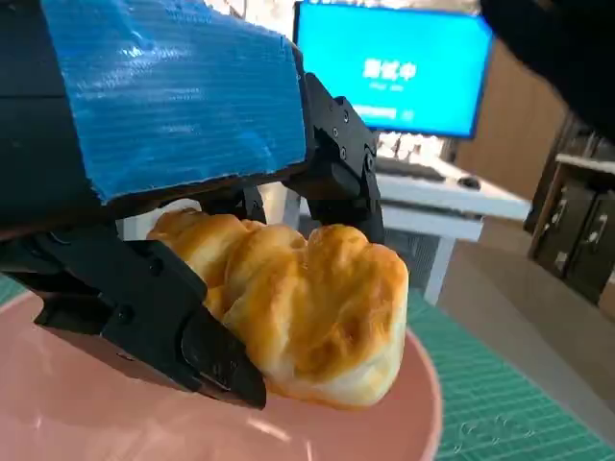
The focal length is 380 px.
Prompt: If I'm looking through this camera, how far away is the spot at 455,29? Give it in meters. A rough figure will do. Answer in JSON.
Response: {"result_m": 1.04}

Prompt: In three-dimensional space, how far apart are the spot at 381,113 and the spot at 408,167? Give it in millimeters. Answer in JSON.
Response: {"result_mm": 183}

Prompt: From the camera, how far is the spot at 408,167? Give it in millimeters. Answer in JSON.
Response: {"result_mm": 1145}

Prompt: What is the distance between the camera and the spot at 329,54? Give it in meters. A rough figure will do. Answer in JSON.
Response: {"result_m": 1.10}

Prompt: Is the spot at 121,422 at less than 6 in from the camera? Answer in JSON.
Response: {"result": false}

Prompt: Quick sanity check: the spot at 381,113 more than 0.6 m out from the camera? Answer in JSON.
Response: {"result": true}

